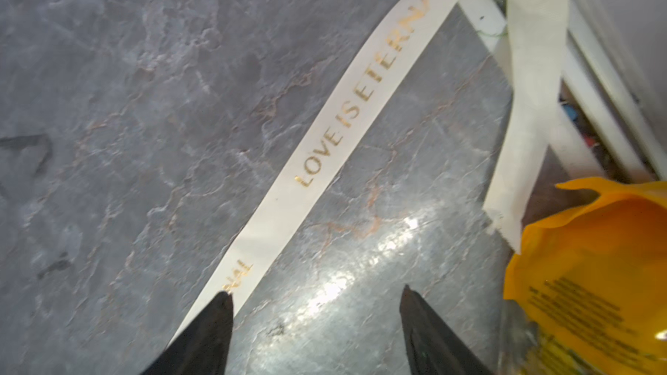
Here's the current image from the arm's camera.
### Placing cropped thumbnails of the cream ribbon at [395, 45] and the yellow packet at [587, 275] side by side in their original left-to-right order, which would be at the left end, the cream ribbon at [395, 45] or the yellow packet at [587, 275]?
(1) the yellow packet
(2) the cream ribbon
(2) the cream ribbon

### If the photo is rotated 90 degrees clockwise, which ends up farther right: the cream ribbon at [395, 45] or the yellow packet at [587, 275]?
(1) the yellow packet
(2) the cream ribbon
(2) the cream ribbon

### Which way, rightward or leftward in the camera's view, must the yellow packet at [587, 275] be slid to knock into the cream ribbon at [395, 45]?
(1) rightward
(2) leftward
(2) leftward

